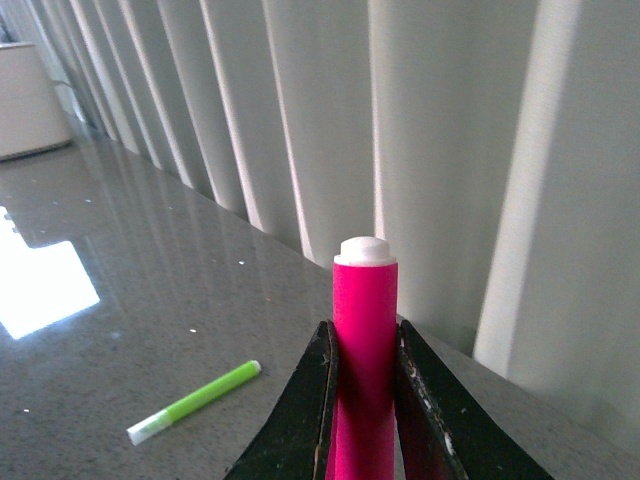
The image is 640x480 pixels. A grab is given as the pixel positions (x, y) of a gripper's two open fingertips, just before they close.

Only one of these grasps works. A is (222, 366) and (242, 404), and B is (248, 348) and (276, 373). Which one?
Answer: A

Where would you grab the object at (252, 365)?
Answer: [[193, 384], [216, 416]]

